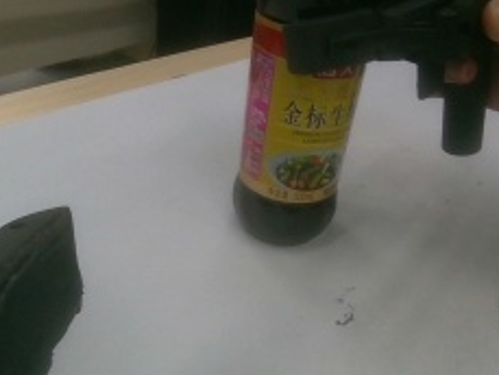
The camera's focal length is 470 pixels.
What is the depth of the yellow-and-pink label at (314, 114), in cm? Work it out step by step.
Physical size ≈ 5.6 cm
Edge pixels: (247, 106), (351, 119)
Apparent size = √((351 - 247)² + (119 - 106)²) = 105 px
Distance = focal length × physical size / apparent size = 470 × 5.6 / 105 = 25.1 cm
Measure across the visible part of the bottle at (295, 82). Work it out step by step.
Physical size ≈ 5.5 cm
Edge pixels: (252, 74), (357, 94)
Apparent size = √((357 - 252)² + (94 - 74)²) = 107 px
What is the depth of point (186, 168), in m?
0.358
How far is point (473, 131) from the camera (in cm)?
27.1
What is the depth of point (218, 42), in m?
1.486
